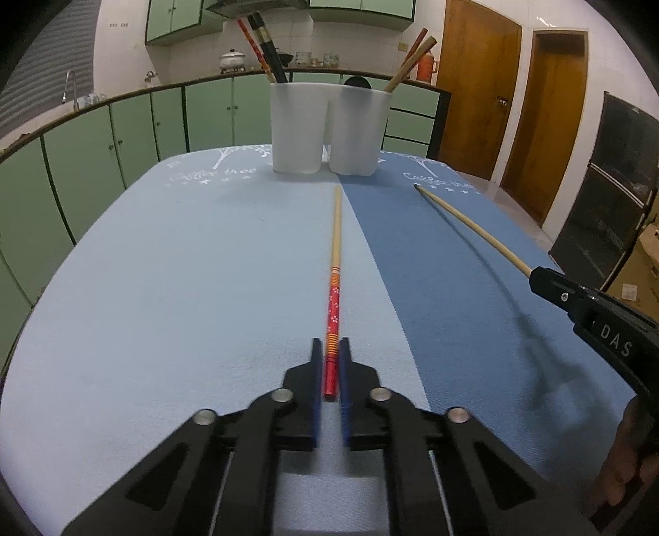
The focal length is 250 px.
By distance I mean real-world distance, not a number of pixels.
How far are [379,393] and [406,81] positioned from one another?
2.021m

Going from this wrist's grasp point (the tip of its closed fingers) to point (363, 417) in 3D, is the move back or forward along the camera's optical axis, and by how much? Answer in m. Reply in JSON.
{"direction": "back", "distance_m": 0.058}

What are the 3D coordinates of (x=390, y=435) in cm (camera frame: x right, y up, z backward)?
(1.8, -4.5, -6.2)

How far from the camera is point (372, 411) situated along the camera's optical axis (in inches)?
2.96

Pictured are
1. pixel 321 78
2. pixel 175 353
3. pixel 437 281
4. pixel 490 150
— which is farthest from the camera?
pixel 490 150

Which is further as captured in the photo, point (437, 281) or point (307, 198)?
point (307, 198)

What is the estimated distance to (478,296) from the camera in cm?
17.0

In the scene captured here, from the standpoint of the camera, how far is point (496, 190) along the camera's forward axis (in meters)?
2.042

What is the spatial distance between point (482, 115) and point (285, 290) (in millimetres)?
2847

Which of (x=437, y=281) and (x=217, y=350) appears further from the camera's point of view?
(x=437, y=281)

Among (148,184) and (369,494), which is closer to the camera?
(369,494)

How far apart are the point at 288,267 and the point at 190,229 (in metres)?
0.109

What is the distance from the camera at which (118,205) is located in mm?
240

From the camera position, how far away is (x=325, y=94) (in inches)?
9.27

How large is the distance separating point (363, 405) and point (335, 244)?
13.4cm

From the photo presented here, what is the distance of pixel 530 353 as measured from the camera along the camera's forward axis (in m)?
0.132

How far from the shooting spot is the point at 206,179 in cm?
28.7

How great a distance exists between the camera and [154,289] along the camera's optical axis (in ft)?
0.487

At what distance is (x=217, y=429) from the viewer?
0.063 metres

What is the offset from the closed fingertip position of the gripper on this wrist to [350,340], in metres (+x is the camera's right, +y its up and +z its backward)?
(0.012, 0.002, -0.005)

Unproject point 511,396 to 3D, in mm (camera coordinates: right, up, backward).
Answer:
(108, -69, -109)

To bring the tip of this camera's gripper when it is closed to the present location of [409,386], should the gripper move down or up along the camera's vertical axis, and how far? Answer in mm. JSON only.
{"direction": "down", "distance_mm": 19}

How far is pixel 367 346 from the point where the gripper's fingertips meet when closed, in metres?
0.021

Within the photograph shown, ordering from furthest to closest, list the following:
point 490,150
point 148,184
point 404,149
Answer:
point 490,150 → point 404,149 → point 148,184

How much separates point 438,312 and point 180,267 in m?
0.187

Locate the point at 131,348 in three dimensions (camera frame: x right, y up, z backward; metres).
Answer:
(-0.119, -0.041, -0.113)

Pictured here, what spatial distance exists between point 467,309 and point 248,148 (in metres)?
0.417
